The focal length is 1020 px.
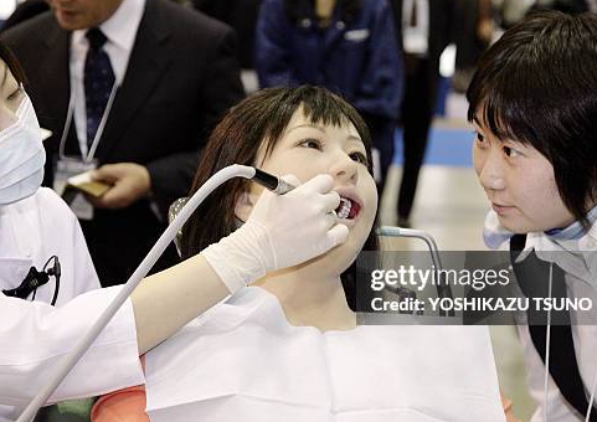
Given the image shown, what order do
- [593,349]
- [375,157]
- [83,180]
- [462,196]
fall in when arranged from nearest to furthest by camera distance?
[593,349], [83,180], [375,157], [462,196]

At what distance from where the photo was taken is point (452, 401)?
1592 millimetres

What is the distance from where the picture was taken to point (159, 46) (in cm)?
274

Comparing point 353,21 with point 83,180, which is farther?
point 353,21

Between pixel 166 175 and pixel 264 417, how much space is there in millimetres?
1284

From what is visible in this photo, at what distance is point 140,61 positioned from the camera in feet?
8.93

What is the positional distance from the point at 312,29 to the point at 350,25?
0.15 meters

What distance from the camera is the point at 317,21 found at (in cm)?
402

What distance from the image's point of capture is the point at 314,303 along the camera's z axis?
1746 millimetres

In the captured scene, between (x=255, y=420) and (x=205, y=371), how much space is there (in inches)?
4.1

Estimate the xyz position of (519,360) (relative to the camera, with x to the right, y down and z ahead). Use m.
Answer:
(0.82, 0.55, 3.80)

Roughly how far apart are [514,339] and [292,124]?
8.40ft

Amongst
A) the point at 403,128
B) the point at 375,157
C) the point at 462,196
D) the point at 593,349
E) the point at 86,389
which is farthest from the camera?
the point at 462,196

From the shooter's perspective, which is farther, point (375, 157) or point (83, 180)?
point (375, 157)

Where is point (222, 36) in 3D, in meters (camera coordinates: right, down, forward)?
(-0.21, -0.48, 2.82)

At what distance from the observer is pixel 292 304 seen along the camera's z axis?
1.73 meters

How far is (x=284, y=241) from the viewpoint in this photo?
1441 millimetres

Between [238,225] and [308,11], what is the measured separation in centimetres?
240

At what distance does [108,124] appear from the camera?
8.84 ft

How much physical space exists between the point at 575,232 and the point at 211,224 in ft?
2.01

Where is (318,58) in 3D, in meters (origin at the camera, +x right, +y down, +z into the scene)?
(0.08, -0.60, 4.02)

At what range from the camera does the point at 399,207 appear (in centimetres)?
586

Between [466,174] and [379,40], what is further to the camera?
[466,174]
